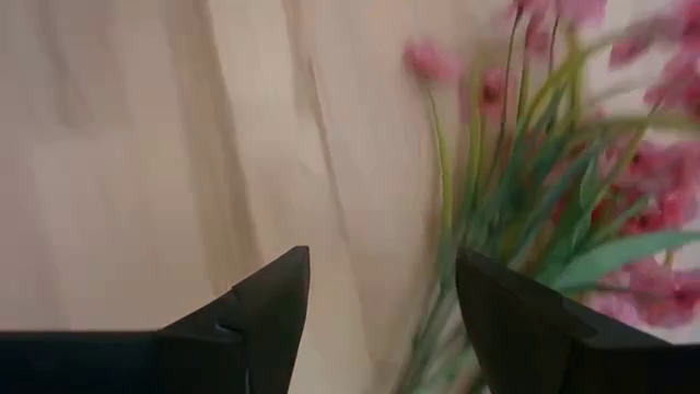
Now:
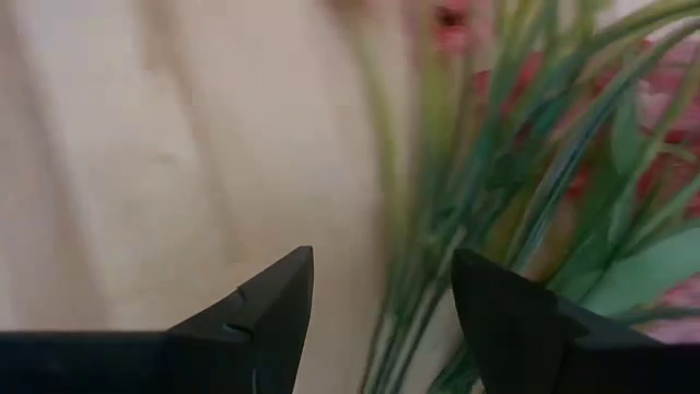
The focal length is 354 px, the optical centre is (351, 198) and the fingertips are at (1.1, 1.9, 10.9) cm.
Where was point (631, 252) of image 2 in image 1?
[585, 252]
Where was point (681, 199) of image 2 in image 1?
[618, 223]
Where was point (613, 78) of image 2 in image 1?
[584, 149]
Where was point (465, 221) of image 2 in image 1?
[487, 227]
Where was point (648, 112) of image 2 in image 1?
[603, 170]
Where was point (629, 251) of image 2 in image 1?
[584, 251]
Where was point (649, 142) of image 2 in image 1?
[600, 189]
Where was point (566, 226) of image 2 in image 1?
[546, 235]
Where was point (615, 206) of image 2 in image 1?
[577, 225]
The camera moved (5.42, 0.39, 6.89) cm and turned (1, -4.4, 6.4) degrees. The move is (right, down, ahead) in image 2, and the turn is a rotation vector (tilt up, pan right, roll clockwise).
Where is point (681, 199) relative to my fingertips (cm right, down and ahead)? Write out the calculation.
In image 1: (618, 223)
Lens distortion: small, but there's too little parallax to triangulate reliably
Depth by eye ~ 11.0 cm
Right of the camera = (x - centre x) * depth / focal length = (681 - 351) * 11.0 / 354 = 10.3 cm
Down from the camera = (y - centre y) * depth / focal length = (199 - 198) * 11.0 / 354 = 0.0 cm
Offset = (right, down, depth) - fingertips = (10.3, 0.0, 11.0) - (1.1, 1.9, 10.9) = (9.2, -1.9, 0.1) cm
Between the fingers? no
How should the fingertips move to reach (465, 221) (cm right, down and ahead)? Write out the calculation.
In image 1: (487, 227)
Lens distortion: small
With the camera's turn undone = (487, 227) rotated by (-1, 4.4, -6.4) degrees = (522, 217)
Shift in x = 522 - 465 = 57 px
Pixels from centre = 522 - 351 = 171 px
Depth = (focal length * move right - pixels from centre * move ahead) / shift = (354 * 5.42 - 171 * 6.89) / 57 = (1918.68 - 1178.19) / 57 = 740.49 / 57 = 13.0 cm
Right of the camera = (x - centre x) * depth / focal length = (465 - 351) * 13.0 / 354 = 4.2 cm
Down from the camera = (y - centre y) * depth / focal length = (221 - 198) * 13.0 / 354 = 0.8 cm
Offset = (right, down, depth) - fingertips = (4.2, 0.8, 13.0) - (1.1, 1.9, 10.9) = (3.1, -1.1, 2.1) cm
Between the fingers? no
